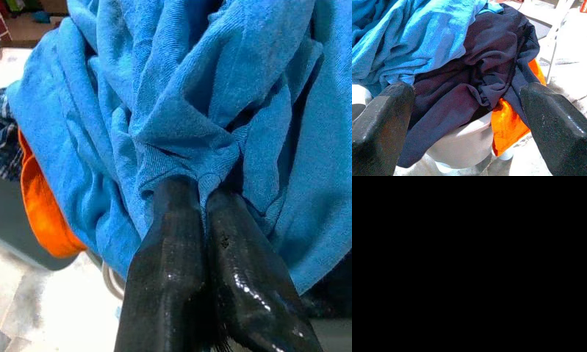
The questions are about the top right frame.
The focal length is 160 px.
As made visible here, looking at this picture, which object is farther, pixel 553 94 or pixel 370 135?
pixel 553 94

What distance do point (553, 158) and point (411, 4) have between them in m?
0.209

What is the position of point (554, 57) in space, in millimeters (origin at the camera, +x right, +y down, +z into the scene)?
(349, -126, 683)

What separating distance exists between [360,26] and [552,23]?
719 mm

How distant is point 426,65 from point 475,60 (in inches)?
2.43

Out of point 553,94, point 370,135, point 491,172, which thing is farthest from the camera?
point 491,172

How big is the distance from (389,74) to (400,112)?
0.153 meters

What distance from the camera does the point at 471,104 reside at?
214mm

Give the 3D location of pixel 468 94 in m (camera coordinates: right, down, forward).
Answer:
(-0.002, 0.008, 0.215)

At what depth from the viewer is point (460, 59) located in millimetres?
218

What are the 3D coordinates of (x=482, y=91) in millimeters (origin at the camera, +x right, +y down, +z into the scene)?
(17, 5, 206)

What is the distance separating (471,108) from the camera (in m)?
0.212

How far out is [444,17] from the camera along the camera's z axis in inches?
7.47

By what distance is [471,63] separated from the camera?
21.5cm

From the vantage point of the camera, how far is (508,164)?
2.406 feet

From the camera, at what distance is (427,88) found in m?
0.222

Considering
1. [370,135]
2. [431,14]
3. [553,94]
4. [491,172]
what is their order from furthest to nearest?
[491,172]
[431,14]
[553,94]
[370,135]

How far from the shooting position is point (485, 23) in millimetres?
214

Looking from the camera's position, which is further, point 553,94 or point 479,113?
point 479,113

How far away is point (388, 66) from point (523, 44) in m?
0.186

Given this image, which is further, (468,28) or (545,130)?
(468,28)

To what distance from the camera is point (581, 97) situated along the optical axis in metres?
0.963

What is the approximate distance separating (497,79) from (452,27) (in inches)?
3.26
